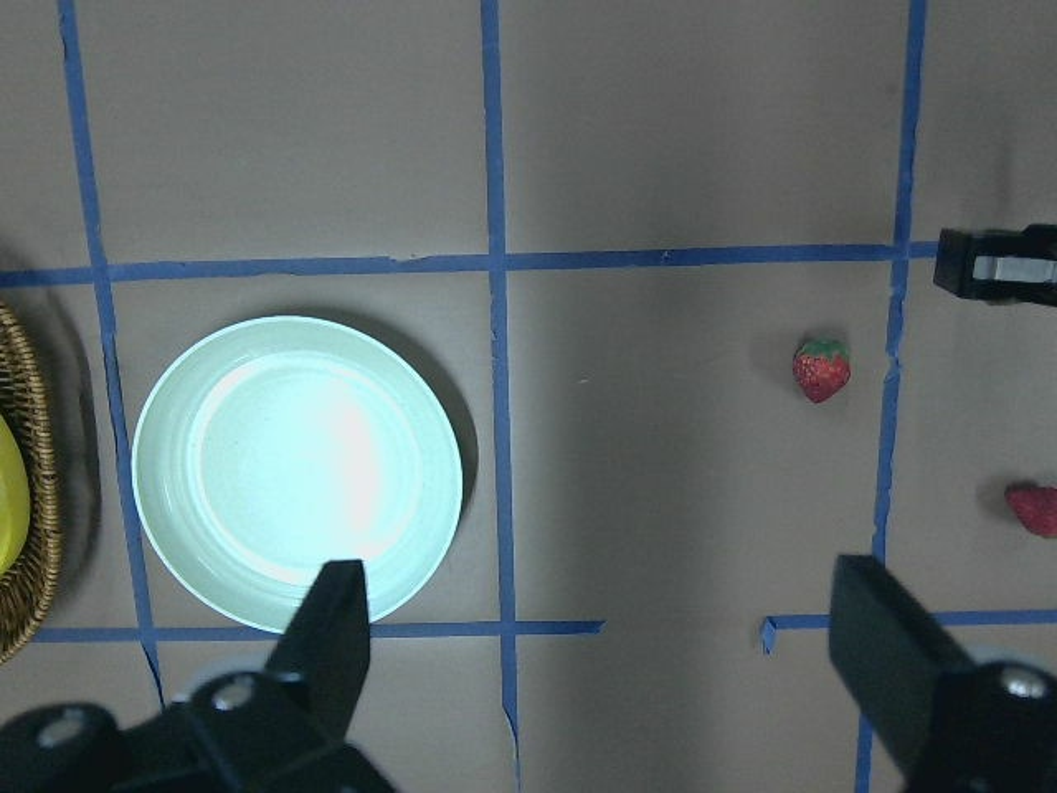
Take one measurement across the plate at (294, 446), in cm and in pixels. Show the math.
Actual size ≈ 19.5 cm
Opposite edges: (134, 493), (456, 450)
Size in the image = sqrt((456 - 134)^2 + (493 - 450)^2) = 325 px
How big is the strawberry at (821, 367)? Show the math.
Actual size ≈ 3.5 cm
Opposite edges: (821, 341), (821, 400)
Size in the image = 400 - 341 = 59 px
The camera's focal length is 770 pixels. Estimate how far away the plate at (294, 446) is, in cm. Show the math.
Distance = focal length * actual size / size in the image = 770 * 19.5 / 325 = 46.2 cm
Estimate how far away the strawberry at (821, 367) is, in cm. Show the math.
Distance = focal length * actual size / size in the image = 770 * 3.5 / 59 = 45.7 cm
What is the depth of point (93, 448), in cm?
48.1
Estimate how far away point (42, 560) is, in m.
0.47
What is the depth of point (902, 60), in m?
0.43
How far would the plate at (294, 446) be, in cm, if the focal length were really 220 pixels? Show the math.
Distance = focal length * actual size / size in the image = 220 * 19.5 / 325 = 13.2 cm
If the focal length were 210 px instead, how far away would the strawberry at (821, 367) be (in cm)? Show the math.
Distance = focal length * actual size / size in the image = 210 * 3.5 / 59 = 12.5 cm
